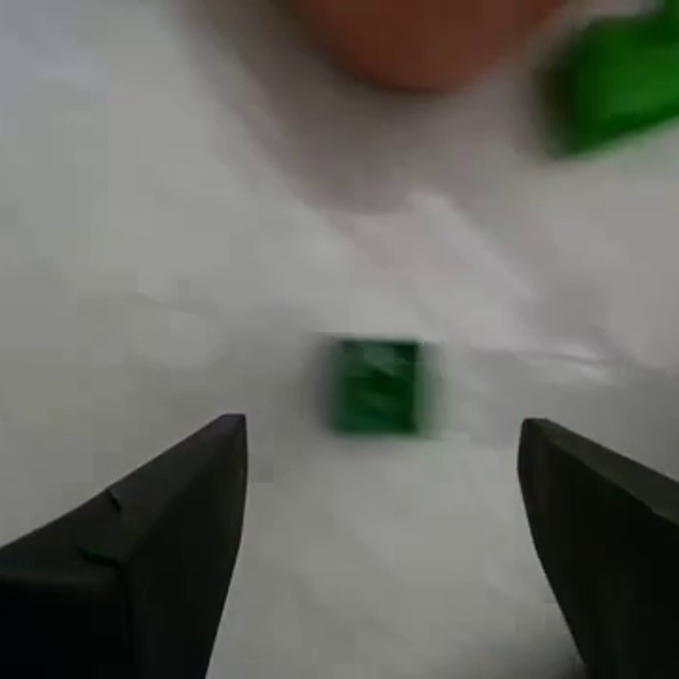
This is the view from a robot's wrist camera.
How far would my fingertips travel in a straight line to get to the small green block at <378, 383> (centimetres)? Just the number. 10.1
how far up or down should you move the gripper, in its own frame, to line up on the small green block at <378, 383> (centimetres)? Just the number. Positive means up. -3.2
